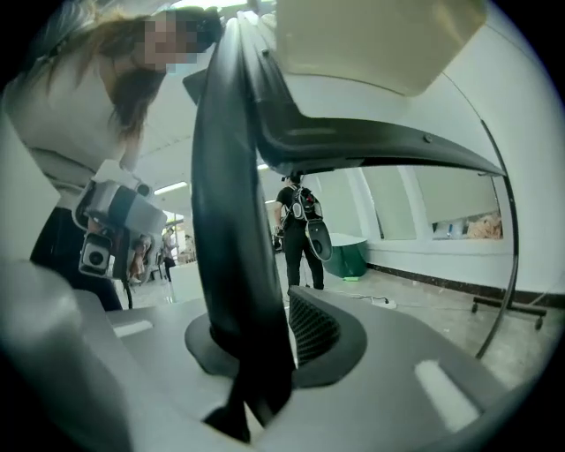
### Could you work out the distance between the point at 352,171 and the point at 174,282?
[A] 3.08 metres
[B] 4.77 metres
A

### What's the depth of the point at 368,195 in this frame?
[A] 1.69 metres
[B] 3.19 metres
A

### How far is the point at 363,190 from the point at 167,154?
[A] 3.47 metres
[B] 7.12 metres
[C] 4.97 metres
A

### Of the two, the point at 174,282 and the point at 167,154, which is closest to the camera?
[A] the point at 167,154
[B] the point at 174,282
B

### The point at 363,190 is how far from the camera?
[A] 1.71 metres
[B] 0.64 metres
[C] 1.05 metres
A

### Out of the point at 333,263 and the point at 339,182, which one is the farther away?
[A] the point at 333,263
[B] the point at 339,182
B

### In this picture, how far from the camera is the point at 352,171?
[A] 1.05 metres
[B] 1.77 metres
B

